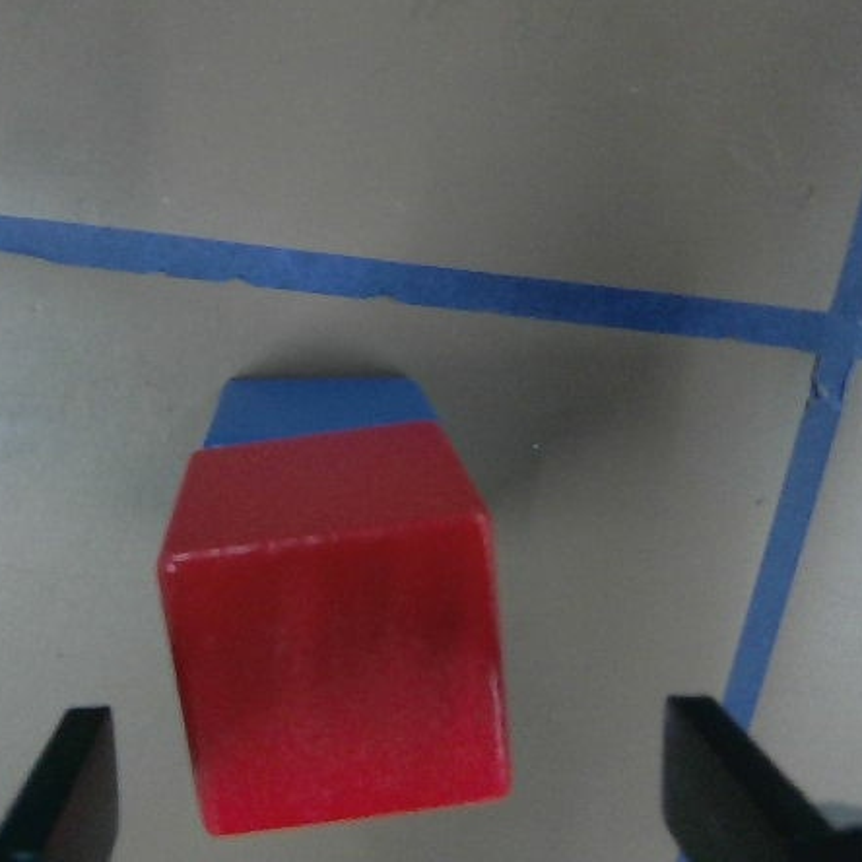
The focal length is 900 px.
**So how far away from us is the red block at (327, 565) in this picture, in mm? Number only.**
128

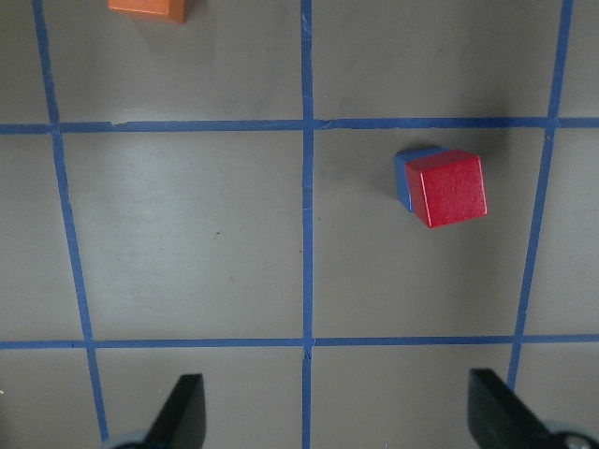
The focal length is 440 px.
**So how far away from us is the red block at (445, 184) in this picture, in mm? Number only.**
343

